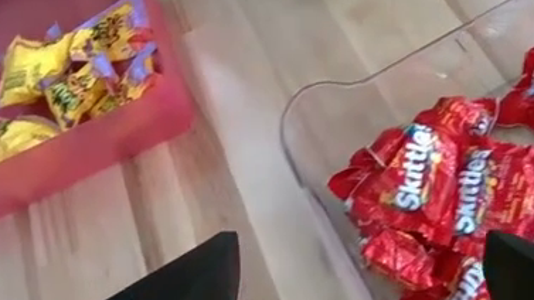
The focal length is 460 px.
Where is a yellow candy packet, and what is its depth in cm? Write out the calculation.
Position in the image: (115, 31)
Edges: (77, 60), (146, 15)
Span in the image = sqrt((146 - 77)**2 + (60 - 15)**2) = 82 px
Real span ~ 7.3 cm
Distance from the camera = focal length * real span / span in the image = 460 * 7.3 / 82 = 41.0 cm
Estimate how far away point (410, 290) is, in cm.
28.9
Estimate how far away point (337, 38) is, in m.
0.397
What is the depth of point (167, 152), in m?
0.385
